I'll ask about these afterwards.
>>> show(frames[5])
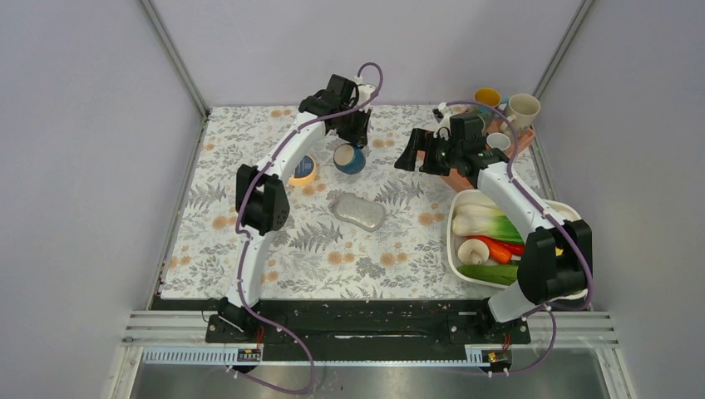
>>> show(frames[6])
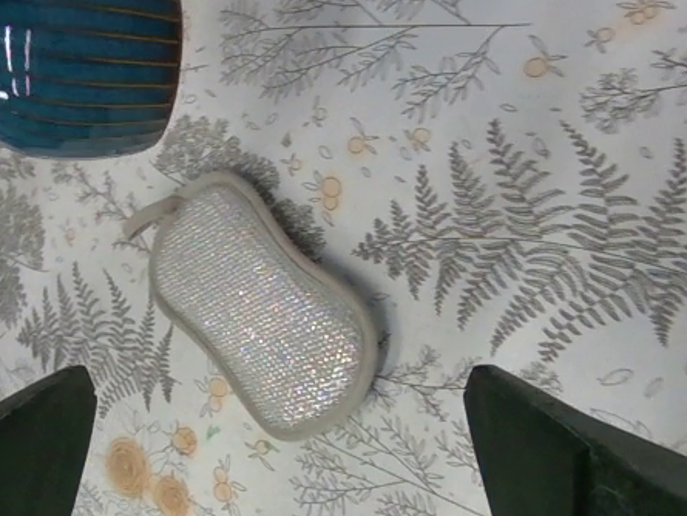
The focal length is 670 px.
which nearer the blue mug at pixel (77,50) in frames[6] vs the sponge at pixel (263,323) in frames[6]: The blue mug.
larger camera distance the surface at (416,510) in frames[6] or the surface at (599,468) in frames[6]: The surface at (416,510) in frames[6].
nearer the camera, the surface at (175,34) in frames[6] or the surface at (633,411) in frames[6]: The surface at (175,34) in frames[6].
